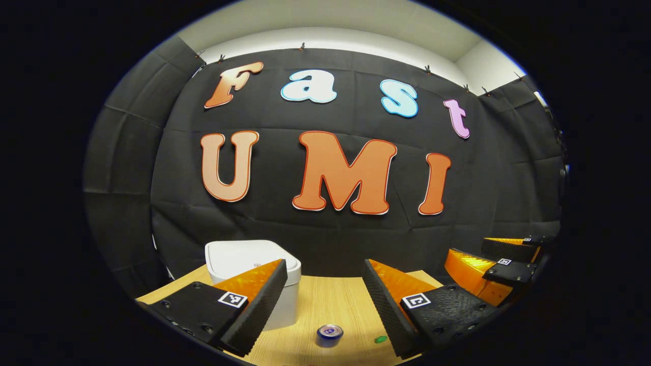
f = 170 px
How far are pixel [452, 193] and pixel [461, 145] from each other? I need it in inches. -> 11.8in
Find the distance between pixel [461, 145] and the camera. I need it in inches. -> 24.1in
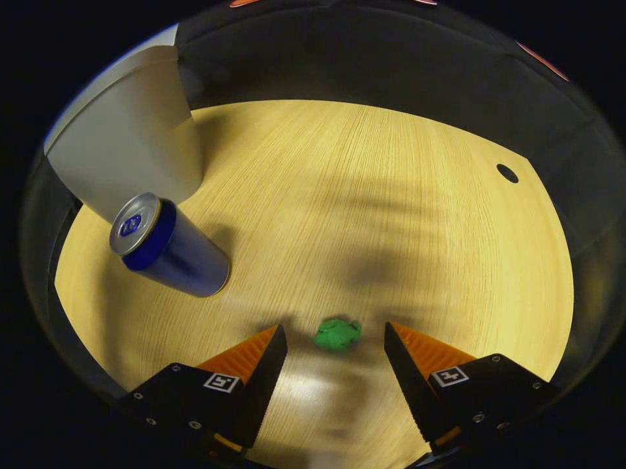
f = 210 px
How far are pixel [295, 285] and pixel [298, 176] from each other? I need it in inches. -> 5.7in
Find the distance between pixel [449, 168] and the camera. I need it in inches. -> 9.5in
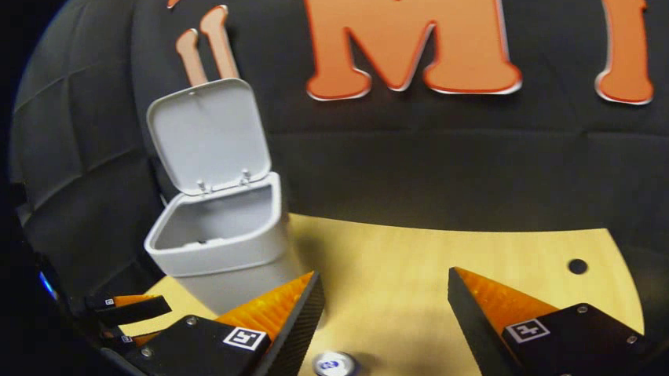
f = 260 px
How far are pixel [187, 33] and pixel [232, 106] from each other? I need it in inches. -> 14.0in
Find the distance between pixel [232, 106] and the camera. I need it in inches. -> 15.7in
